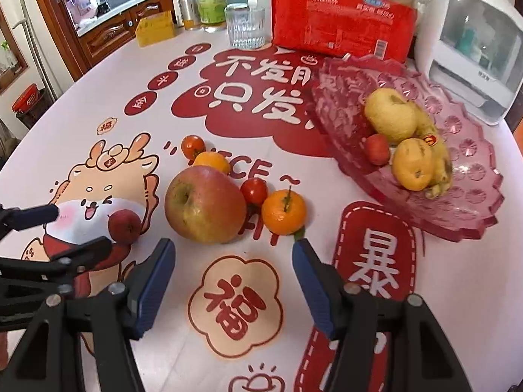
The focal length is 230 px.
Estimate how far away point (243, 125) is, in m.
0.284
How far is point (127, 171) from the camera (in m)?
0.263
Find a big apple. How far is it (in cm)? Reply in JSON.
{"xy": [204, 209], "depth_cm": 16.4}
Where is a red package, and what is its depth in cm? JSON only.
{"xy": [342, 20], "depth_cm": 30.1}
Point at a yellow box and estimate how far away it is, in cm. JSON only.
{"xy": [155, 30], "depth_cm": 47.5}
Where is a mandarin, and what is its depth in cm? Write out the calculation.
Position in the image: (283, 212)
Opposite edges: (280, 235), (286, 189)
Size in the image = sqrt((286 - 280)^2 + (235 - 189)^2) = 46 px
True size: about 3.9 cm
Distance = focal length * true size / size in the image = 230 * 3.9 / 46 = 19.5 cm
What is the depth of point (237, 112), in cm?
29.9
